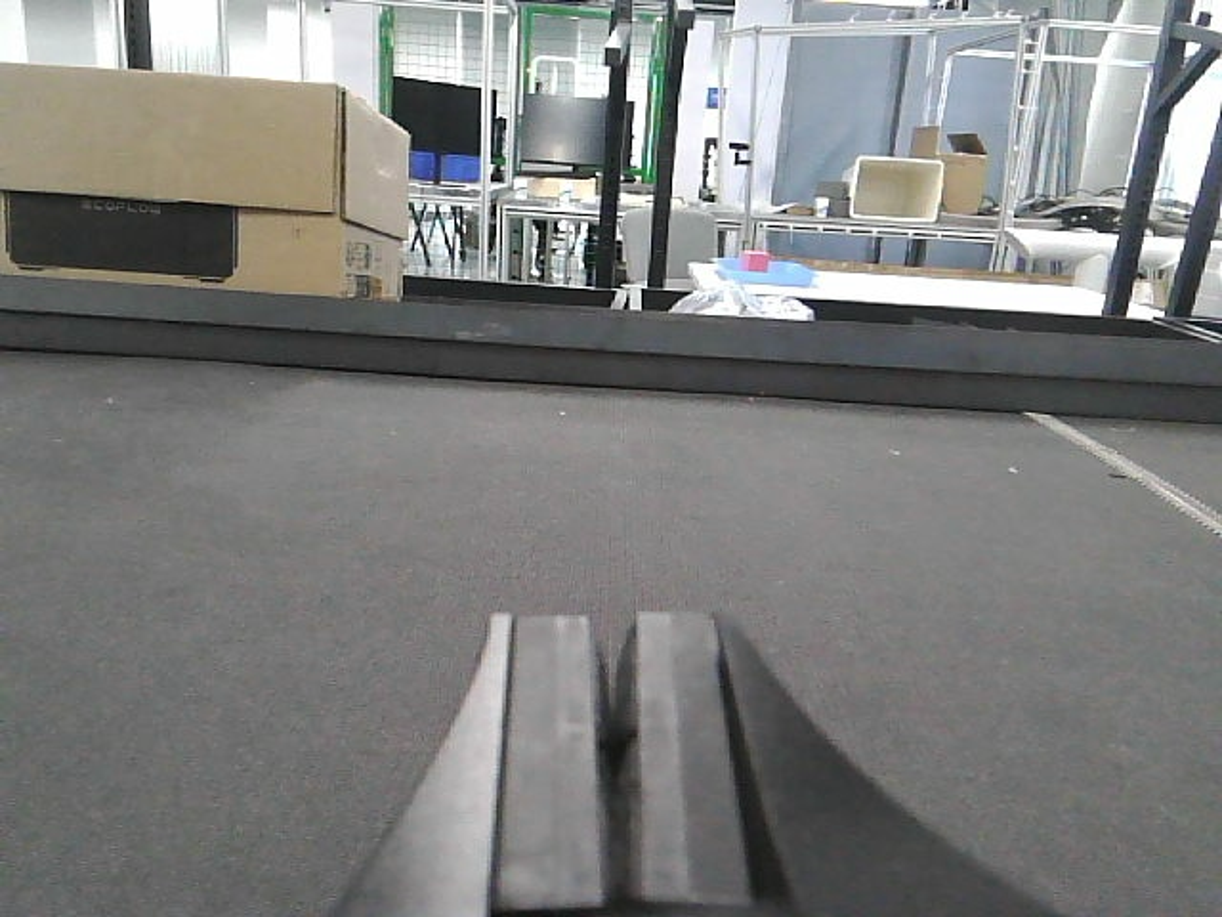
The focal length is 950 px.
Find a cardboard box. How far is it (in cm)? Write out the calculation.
Location: (125, 151)
Edge pixels: (194, 284), (209, 76)
Apparent size = √((209 - 194)² + (284 - 76)²) = 209 px
Real size ≈ 20.7 cm
Distance from the camera = focal length × real size / apparent size = 950 × 20.7 / 209 = 94.1 cm
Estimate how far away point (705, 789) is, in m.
0.09
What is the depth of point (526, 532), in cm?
61.0
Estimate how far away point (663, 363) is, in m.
0.97
